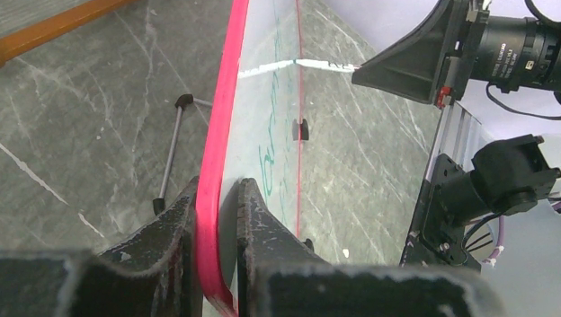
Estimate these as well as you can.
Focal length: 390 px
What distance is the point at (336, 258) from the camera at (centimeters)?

46.1 cm

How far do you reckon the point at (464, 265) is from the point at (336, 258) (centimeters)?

22.7 cm

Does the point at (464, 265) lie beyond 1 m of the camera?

nope

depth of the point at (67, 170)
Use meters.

0.333 m

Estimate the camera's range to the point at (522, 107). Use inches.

30.6 in

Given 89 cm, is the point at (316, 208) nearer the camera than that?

yep

